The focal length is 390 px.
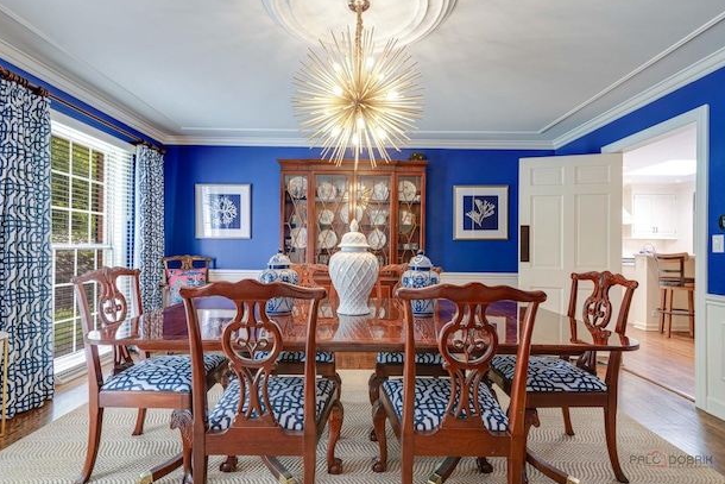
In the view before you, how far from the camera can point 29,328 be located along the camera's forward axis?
256 centimetres

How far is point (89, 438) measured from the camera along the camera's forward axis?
1.78 metres

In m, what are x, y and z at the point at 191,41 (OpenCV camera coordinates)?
(-1.06, -1.25, 2.44)

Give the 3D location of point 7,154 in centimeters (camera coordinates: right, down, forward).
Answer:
(-219, -54, 244)

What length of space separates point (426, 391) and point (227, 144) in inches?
156

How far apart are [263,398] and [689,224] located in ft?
27.6

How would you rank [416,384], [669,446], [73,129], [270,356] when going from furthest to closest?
[73,129] → [669,446] → [416,384] → [270,356]

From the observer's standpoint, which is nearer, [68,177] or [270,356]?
[270,356]

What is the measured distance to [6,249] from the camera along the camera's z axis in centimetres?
242

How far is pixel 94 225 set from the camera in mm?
3593

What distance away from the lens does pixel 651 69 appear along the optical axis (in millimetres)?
2785

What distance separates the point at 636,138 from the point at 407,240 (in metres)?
2.34

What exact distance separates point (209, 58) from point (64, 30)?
81 cm

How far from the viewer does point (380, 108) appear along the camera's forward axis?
210 cm

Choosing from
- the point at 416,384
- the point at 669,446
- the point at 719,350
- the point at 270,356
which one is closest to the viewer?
the point at 270,356

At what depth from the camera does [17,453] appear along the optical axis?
80.1 inches

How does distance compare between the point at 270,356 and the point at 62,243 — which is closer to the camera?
the point at 270,356

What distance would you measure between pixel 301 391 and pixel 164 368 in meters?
0.74

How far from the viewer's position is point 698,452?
211 centimetres

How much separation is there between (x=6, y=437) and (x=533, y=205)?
438 cm

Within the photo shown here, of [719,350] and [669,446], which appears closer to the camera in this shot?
[669,446]

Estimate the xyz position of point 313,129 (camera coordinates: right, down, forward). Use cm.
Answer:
(-53, -121, 422)

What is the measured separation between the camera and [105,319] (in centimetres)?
201
